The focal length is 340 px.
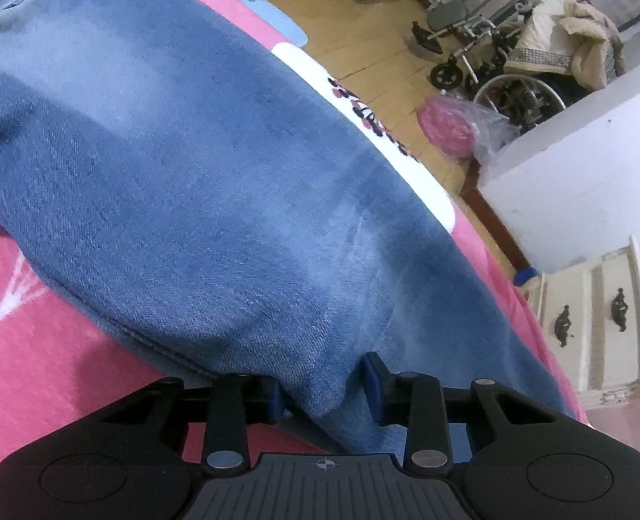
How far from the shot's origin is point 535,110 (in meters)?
1.102

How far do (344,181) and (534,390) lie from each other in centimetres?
20.7

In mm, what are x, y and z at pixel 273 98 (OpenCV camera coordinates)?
(-26, -90, 176)

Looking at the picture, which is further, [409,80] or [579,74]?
[409,80]

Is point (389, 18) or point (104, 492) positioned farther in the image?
point (389, 18)

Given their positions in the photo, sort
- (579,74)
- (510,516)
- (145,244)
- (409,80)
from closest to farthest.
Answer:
1. (510,516)
2. (145,244)
3. (579,74)
4. (409,80)

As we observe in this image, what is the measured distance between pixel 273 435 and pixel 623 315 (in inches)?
36.15

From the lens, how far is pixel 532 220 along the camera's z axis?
1.076 metres

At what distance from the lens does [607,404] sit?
0.519 m

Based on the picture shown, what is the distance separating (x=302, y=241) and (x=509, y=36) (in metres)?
1.494

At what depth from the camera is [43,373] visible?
0.316ft

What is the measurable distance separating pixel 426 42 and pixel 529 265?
113.7 centimetres

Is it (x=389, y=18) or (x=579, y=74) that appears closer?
(x=579, y=74)

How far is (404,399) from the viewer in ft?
0.317

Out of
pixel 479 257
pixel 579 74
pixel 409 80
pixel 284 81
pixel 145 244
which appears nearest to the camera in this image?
pixel 145 244

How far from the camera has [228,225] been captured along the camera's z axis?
13.4 cm

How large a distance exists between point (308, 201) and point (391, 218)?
0.176 feet

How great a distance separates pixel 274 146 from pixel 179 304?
8.8 cm

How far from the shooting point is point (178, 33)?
15.6 centimetres

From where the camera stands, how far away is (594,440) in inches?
1.99

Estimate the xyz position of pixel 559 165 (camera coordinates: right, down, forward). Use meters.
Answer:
(0.762, -0.312, 0.887)

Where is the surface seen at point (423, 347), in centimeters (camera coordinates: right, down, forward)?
(5.6, 4.7, 17.9)

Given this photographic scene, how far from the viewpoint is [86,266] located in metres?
0.102
